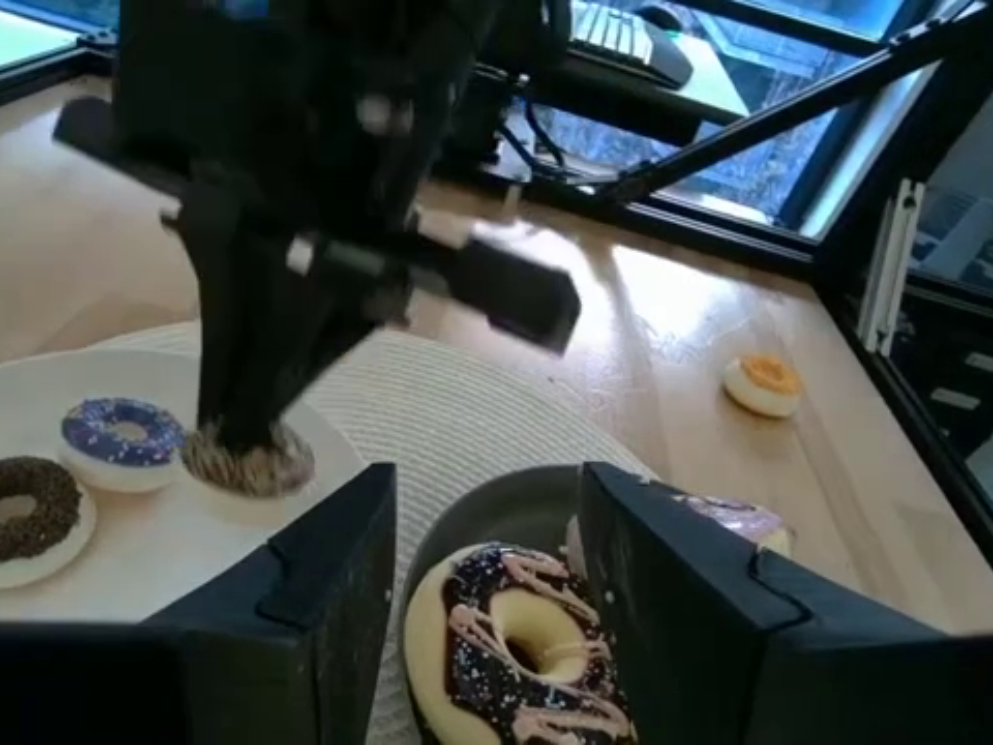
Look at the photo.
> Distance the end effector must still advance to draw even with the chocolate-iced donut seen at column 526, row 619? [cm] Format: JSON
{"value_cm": 8}
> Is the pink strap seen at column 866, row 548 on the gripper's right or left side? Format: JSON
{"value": null}
